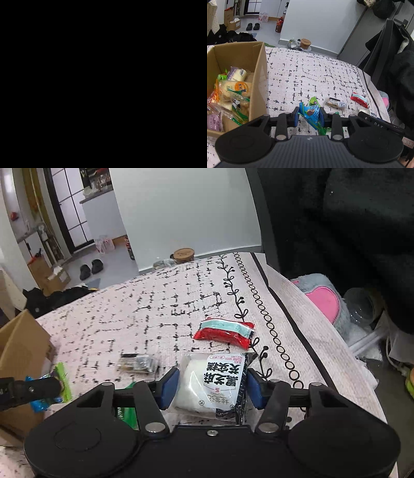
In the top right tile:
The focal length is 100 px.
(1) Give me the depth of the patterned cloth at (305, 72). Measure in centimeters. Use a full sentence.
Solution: The estimated depth of the patterned cloth at (305, 72) from the camera is 30.0 centimeters.
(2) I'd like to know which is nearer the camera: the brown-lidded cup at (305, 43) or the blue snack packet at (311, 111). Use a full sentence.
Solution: Comparing how far the brown-lidded cup at (305, 43) and the blue snack packet at (311, 111) are from the camera, the nearer is the blue snack packet.
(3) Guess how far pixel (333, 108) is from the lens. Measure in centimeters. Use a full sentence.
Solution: Pixel (333, 108) is at a depth of 25.4 centimeters.
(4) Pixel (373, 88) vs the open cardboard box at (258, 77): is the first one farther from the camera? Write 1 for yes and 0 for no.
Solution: 1
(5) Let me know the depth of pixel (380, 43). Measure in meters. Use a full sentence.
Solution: Looking through the camera, pixel (380, 43) is about 0.338 meters away.
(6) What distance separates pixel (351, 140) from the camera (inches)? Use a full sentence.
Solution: From the lens, pixel (351, 140) is about 2.1 inches away.
